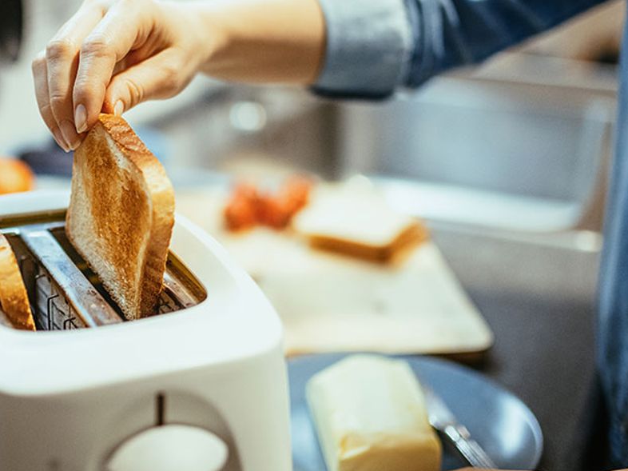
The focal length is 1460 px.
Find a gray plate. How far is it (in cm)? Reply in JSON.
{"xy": [455, 390], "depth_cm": 112.2}
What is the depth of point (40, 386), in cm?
74.5
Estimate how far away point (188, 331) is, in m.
0.78
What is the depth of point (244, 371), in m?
0.77
